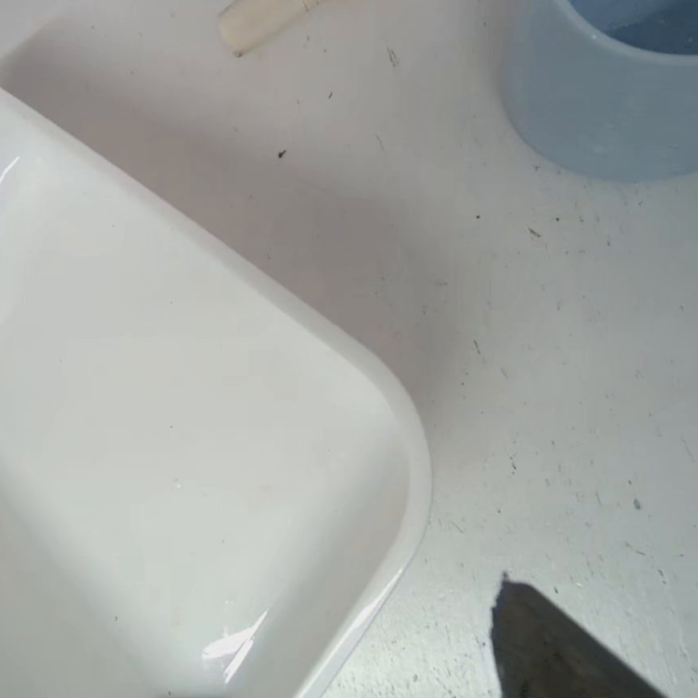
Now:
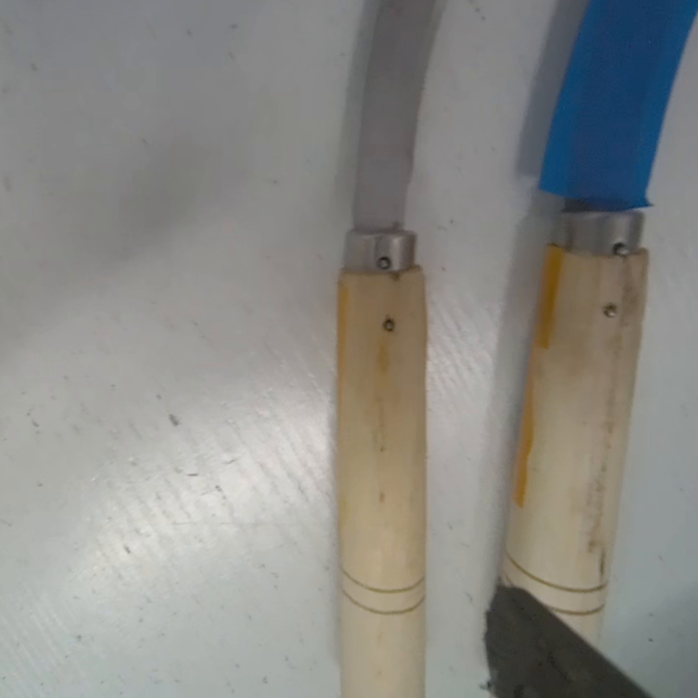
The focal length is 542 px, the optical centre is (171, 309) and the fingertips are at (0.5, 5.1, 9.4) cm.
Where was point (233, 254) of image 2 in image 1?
out of view
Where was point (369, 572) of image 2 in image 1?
out of view
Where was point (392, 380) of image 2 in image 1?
out of view
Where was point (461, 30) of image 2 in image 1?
out of view
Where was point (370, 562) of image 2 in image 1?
out of view
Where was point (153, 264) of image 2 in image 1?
[659, 388]
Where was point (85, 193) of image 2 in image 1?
[620, 327]
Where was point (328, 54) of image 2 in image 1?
out of view
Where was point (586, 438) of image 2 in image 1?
out of view
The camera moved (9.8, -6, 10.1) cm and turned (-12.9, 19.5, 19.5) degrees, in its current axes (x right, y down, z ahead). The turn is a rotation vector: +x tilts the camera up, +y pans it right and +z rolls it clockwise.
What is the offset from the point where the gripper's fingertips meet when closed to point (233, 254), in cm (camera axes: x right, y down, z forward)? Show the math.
In image 1: out of view, so can't triangulate
Depth ≈ 13.5 cm
Right of the camera = (x - centre x) × depth / focal length = (233 - 171) × 13.5 / 542 = 1.5 cm
Down from the camera = (y - centre y) × depth / focal length = (254 - 309) × 13.5 / 542 = -1.4 cm
From the fingertips = (right, down, depth) - fingertips = (1.5, -1.4, 13.5) - (0.5, 5.1, 9.4) = (1.0, -6.5, 4.1) cm
Would the fingertips close on that exact spot? no
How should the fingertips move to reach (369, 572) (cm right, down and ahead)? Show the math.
In image 1: out of view, so can't triangulate
Depth ≈ 13.6 cm
Right of the camera ≈ 4.9 cm
Down from the camera ≈ 6.2 cm
From the fingertips = (right, down, depth) - fingertips = (4.9, 6.2, 13.6) - (0.5, 5.1, 9.4) = (4.4, 1.1, 4.2) cm
Would the fingertips close on that exact spot? no
